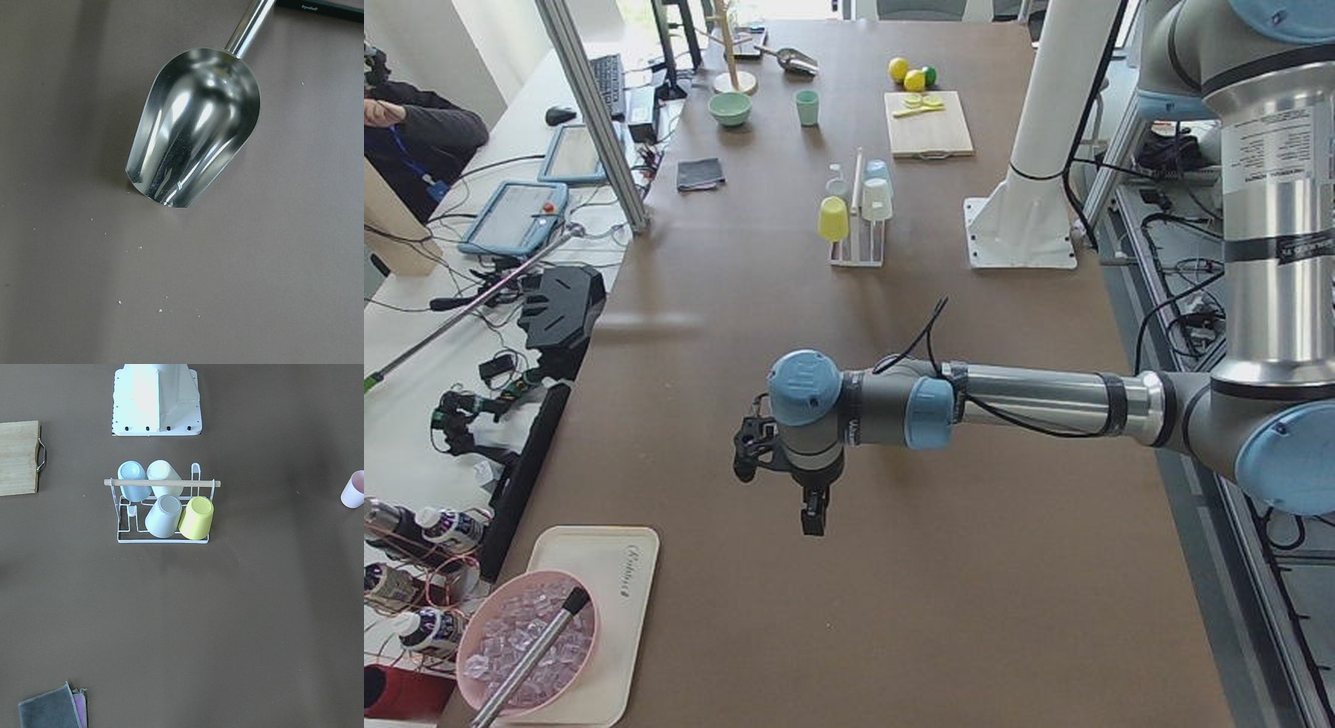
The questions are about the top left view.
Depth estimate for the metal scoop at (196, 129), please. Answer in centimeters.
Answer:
~32.0 centimeters.
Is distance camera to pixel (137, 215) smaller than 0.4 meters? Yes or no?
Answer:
Yes.
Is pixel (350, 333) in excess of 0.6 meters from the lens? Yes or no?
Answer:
No.
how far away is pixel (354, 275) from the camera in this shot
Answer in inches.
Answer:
~13.7 inches.
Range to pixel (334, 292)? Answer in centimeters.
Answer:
~34.7 centimeters.
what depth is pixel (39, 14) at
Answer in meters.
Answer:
~0.337 meters.
